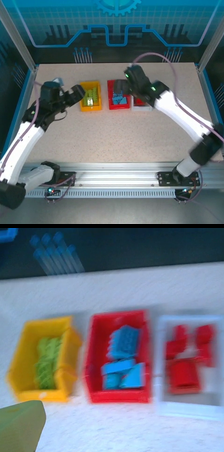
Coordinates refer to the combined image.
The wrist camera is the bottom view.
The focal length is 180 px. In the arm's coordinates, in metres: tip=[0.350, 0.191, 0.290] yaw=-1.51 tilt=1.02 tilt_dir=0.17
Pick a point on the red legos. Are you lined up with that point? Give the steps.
Red legos: pixel (185, 377)
Where the gripper would land if it went straight down: (160, 440)
Error right in the picture ≈ 0.053 m
Error up in the picture ≈ 0.094 m
Picture right, in the arm's axes = (cos(yaw), sin(yaw)) = (cos(-1.51), sin(-1.51)) = (0.061, -0.998)
Picture up, in the arm's axes = (-sin(yaw), cos(yaw)) = (0.998, 0.061)
Move = error right · picture right + error up · picture up = 0.053 · (0.061, -0.998) + 0.094 · (0.998, 0.061) = (0.097, -0.047) m
New position = tip + move = (0.350, 0.191) + (0.097, -0.047) = (0.447, 0.144) m
Length of the move = √(0.097² + (-0.047)²) = 0.108 m
Lined up (within 0.02 m)? 0.108 ≥ 0.02, so no
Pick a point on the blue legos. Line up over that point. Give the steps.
Blue legos: pixel (124, 342)
Where the gripper would land if it went straight down: (160, 440)
Error right in the picture ≈ -0.059 m
Error up in the picture ≈ 0.182 m
Picture right, in the arm's axes = (cos(yaw), sin(yaw)) = (cos(-1.51), sin(-1.51)) = (0.061, -0.998)
Picture up, in the arm's axes = (-sin(yaw), cos(yaw)) = (0.998, 0.061)
Move = error right · picture right + error up · picture up = -0.059 · (0.061, -0.998) + 0.182 · (0.998, 0.061) = (0.178, 0.070) m
New position = tip + move = (0.350, 0.191) + (0.178, 0.070) = (0.528, 0.261) m
Length of the move = √(0.178² + 0.070²) = 0.191 m
Lined up already (within 0.02 m)? 0.191 ≥ 0.02, so no
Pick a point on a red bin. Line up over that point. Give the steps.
Red bin: pixel (117, 396)
Where the gripper would land if it went straight down: (160, 440)
Error right in the picture ≈ -0.073 m
Error up in the picture ≈ 0.073 m
Picture right, in the arm's axes = (cos(yaw), sin(yaw)) = (cos(-1.51), sin(-1.51)) = (0.061, -0.998)
Picture up, in the arm's axes = (-sin(yaw), cos(yaw)) = (0.998, 0.061)
Move = error right · picture right + error up · picture up = -0.073 · (0.061, -0.998) + 0.073 · (0.998, 0.061) = (0.068, 0.077) m
New position = tip + move = (0.350, 0.191) + (0.068, 0.077) = (0.418, 0.268) m
Length of the move = √(0.068² + 0.077²) = 0.103 m
Lined up already (within 0.02 m)? 0.103 ≥ 0.02, so no
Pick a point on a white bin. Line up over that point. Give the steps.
White bin: pixel (192, 407)
Where the gripper would land if it went straight down: (160, 440)
Error right in the picture ≈ 0.058 m
Error up in the picture ≈ 0.046 m
Picture right, in the arm's axes = (cos(yaw), sin(yaw)) = (cos(-1.51), sin(-1.51)) = (0.061, -0.998)
Picture up, in the arm's axes = (-sin(yaw), cos(yaw)) = (0.998, 0.061)
Move = error right · picture right + error up · picture up = 0.058 · (0.061, -0.998) + 0.046 · (0.998, 0.061) = (0.049, -0.055) m
New position = tip + move = (0.350, 0.191) + (0.049, -0.055) = (0.399, 0.136) m
Length of the move = √(0.049² + (-0.055)²) = 0.074 m
Lined up already (within 0.02 m)? 0.074 ≥ 0.02, so no
